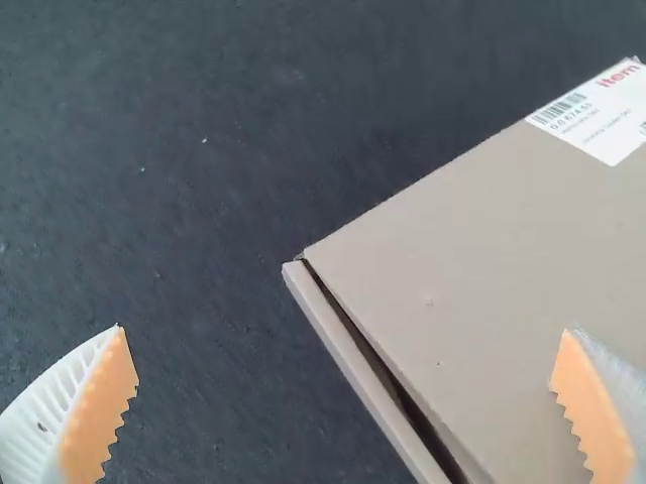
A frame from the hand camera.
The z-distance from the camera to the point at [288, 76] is 10.9 inches.
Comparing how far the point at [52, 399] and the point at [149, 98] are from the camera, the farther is the point at [149, 98].
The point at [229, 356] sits 9.9 inches from the camera.
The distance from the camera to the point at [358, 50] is 11.2 inches.
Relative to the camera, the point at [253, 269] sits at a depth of 10.2 inches.
